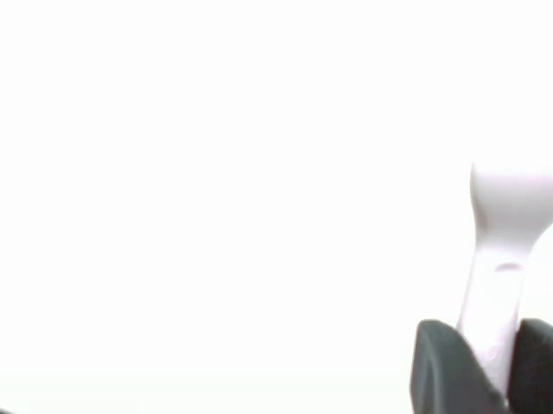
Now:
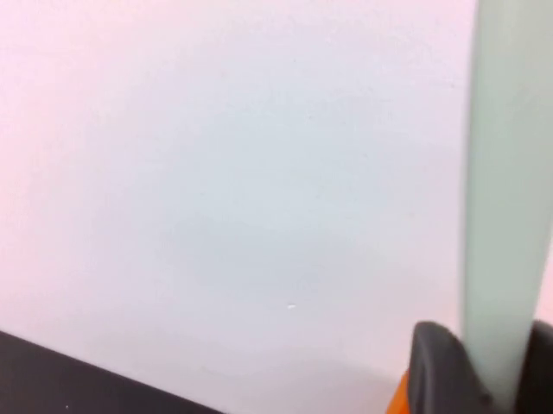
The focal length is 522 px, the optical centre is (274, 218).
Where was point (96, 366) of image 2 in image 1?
out of view
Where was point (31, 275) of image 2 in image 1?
out of view
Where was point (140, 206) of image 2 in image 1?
[81, 292]
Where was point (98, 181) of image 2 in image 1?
[48, 271]
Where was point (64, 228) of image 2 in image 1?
[18, 307]
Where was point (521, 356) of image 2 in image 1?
on the gripper
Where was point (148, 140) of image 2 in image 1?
[89, 242]
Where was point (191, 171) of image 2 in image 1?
[122, 267]
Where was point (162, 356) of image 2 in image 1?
out of view
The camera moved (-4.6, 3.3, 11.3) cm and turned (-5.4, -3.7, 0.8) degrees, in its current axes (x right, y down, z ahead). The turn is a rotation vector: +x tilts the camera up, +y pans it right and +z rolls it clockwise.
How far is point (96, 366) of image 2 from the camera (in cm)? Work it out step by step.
Same point in image 1: out of view, so can't triangulate
Depth: about 46.6 cm
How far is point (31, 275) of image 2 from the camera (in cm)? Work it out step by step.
Same point in image 1: out of view, so can't triangulate
Depth: about 45.8 cm
